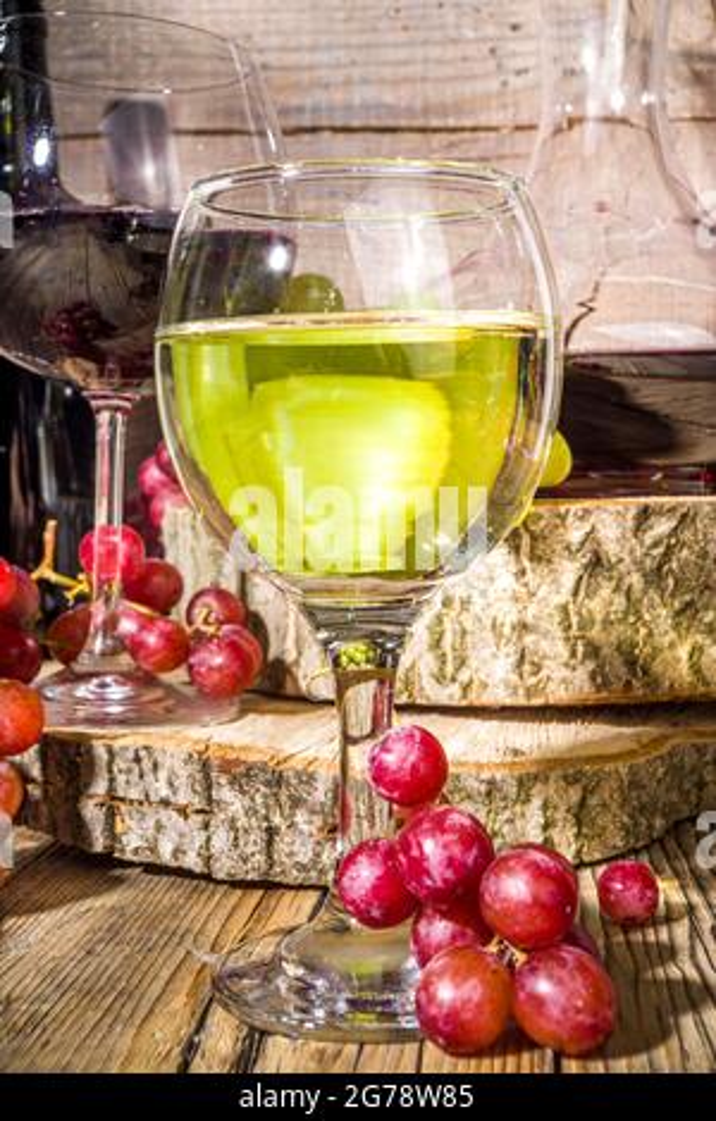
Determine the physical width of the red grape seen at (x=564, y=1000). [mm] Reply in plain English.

Roughly 22 millimetres.

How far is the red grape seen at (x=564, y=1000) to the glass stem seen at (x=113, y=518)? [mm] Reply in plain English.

Somewhere around 274 millimetres.

